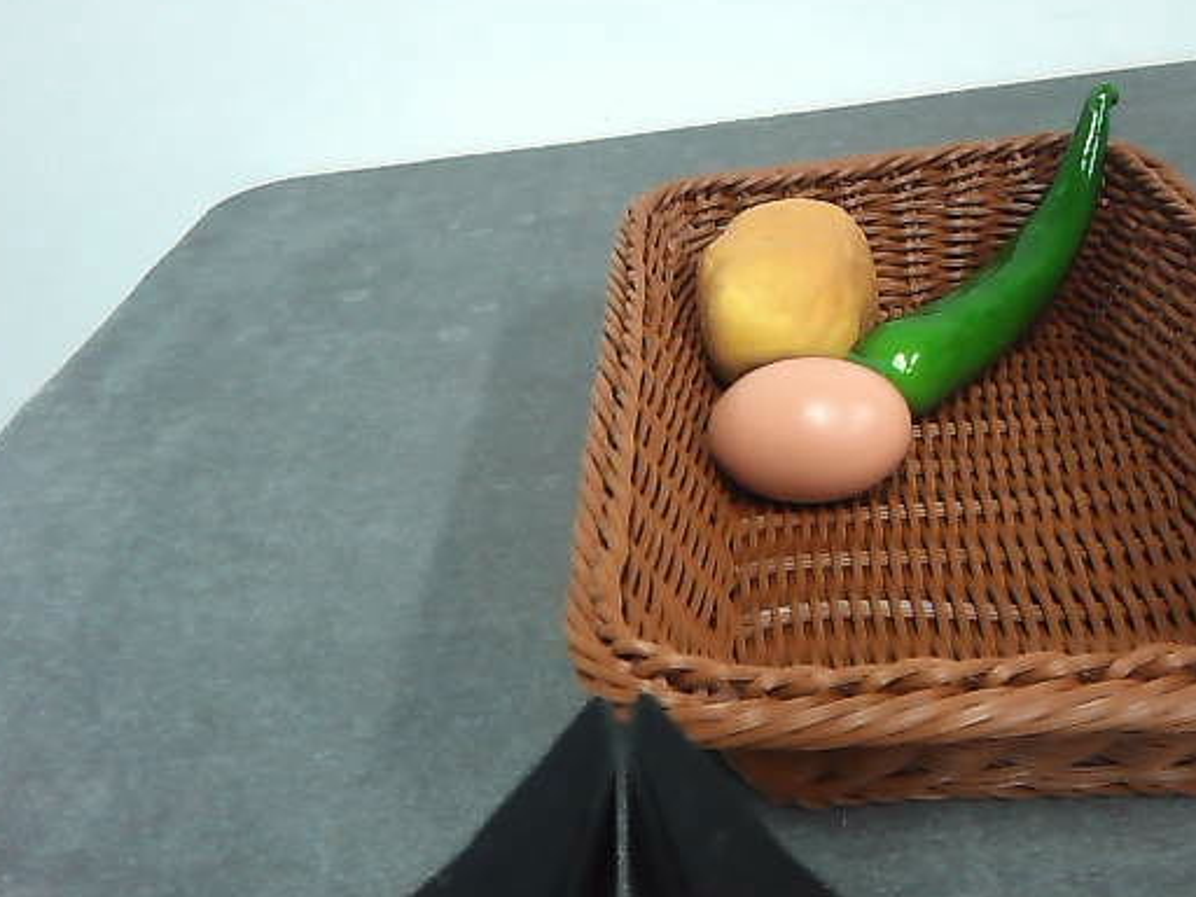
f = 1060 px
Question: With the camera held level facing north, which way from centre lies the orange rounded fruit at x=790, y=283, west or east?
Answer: East

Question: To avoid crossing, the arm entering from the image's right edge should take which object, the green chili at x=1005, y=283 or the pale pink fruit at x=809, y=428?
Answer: The green chili

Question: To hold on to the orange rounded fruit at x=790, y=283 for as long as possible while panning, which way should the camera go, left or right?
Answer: Right

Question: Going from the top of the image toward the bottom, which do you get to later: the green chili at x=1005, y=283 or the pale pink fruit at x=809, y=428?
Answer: The pale pink fruit

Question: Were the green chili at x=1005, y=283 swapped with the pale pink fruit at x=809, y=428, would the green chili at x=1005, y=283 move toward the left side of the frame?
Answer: Yes

